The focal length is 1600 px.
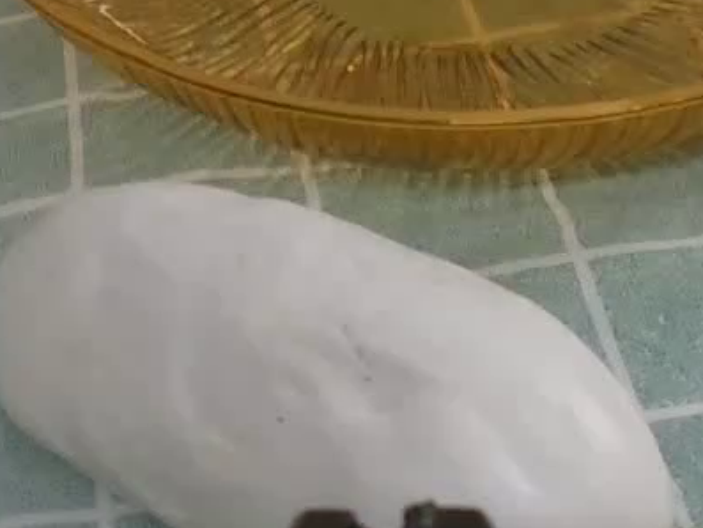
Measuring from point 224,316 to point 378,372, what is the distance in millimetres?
27

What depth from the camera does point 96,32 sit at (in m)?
0.320

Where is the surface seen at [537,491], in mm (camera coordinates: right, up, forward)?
(26, -31, 220)

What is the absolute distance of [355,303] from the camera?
23.6cm

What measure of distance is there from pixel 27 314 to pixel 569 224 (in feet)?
0.369

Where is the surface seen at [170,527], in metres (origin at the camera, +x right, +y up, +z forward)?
(-0.028, -0.041, 0.252)

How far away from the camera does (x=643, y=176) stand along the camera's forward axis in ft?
1.073

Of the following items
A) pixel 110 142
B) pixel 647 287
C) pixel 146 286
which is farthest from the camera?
pixel 110 142

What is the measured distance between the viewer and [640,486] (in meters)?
0.228

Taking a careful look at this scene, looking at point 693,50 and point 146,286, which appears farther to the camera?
point 693,50

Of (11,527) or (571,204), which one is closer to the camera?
(11,527)

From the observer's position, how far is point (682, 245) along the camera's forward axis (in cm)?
31.3

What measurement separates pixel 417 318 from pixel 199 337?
3.3cm

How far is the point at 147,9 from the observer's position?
0.381 m

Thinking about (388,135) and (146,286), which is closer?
(146,286)

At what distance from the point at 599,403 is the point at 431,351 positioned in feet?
0.085

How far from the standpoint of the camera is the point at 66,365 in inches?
10.07

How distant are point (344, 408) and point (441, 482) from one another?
18 millimetres

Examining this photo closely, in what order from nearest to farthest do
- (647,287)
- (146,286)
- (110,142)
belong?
(146,286) → (647,287) → (110,142)

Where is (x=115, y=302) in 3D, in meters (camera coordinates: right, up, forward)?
(-0.037, -0.006, 0.252)

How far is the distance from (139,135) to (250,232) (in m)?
0.106

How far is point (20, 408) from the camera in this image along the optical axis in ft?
0.885

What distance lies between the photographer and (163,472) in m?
0.243
